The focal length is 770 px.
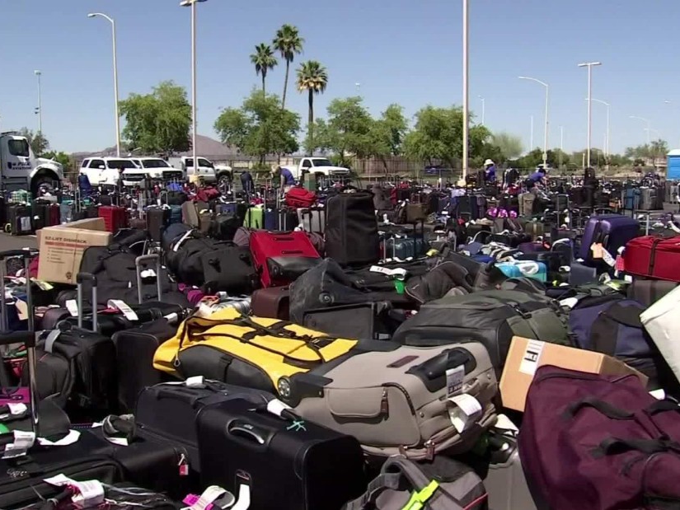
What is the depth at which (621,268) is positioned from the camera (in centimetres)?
666

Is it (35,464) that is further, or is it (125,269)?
(125,269)

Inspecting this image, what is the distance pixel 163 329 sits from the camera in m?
4.66

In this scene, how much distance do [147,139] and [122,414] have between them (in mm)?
54080

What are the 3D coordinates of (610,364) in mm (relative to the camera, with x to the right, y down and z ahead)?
(1264, 513, 3594)

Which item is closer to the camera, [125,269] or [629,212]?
[125,269]

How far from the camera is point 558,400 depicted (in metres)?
3.00

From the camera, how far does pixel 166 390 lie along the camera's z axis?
3.70m

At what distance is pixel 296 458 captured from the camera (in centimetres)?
287

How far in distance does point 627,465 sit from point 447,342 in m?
1.50

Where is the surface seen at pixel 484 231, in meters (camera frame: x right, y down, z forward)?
(1.94, -0.32, 10.34)

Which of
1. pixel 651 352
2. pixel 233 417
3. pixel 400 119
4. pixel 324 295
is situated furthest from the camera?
pixel 400 119

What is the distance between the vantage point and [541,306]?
442 cm

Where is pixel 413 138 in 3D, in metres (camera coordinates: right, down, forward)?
(5.30, -8.46, 55.50)

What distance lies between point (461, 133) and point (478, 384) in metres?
52.6

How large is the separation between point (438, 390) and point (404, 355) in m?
0.37

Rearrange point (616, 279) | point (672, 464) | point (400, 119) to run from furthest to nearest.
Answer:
point (400, 119)
point (616, 279)
point (672, 464)

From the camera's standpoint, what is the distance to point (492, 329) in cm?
400

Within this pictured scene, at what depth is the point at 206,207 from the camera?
14.1 m

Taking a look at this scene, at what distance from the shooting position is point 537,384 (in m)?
3.16

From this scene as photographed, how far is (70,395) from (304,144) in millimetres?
52694

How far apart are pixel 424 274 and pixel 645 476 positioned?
3628mm

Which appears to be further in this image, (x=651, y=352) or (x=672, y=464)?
(x=651, y=352)
